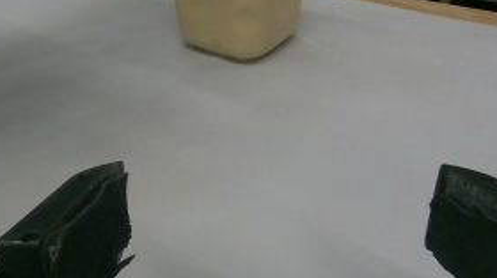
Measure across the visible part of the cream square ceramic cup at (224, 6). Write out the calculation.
True size ≈ 9.6 cm
Edge pixels: (176, 6), (299, 6)
Size in the image = 299 - 176 = 123 px
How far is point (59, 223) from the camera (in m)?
0.067
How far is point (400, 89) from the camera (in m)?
0.267
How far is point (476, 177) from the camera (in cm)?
8.4
